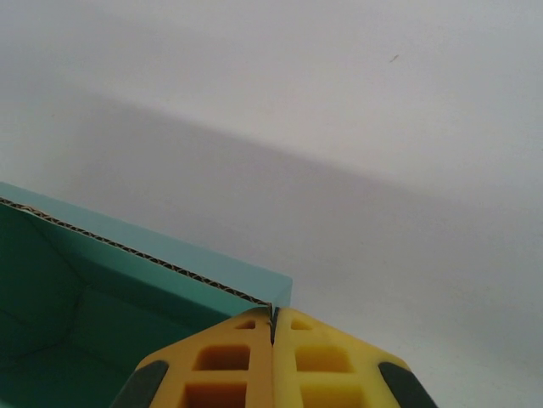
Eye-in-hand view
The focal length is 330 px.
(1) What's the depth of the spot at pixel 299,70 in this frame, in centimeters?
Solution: 25.1 cm
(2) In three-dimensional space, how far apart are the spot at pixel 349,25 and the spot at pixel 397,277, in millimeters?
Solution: 191 mm
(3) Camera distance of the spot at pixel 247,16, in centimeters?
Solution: 27.3 cm
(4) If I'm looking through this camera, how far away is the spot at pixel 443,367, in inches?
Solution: 7.2 in
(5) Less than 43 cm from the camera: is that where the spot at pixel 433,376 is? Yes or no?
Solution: Yes
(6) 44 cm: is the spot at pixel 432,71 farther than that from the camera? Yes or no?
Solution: No
